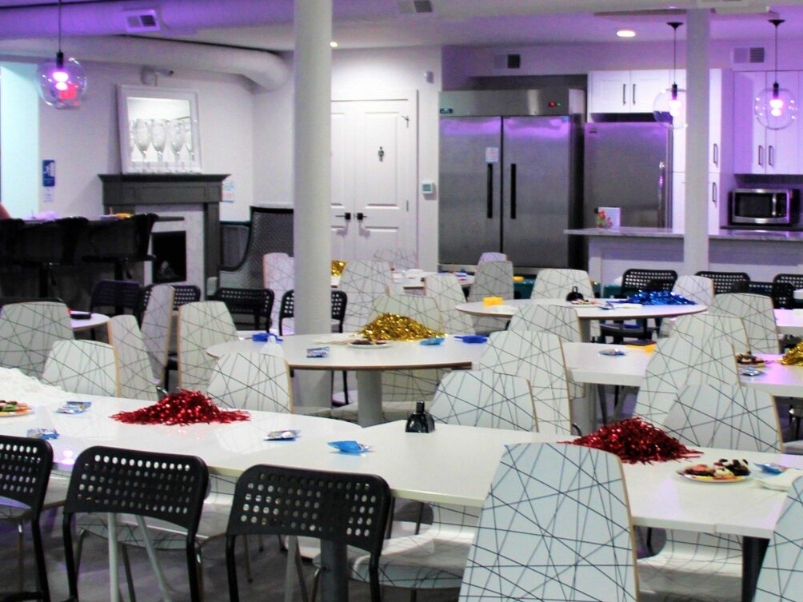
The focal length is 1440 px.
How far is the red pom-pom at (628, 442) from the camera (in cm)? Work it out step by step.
Edge pixels: (572, 440), (699, 456)
True span ≈ 36.7 cm
Apparent span = √((699 - 572)² + (456 - 440)²) = 128 px
Depth = focal length × true span / apparent span = 1440 × 36.7 / 128 = 412.9 cm
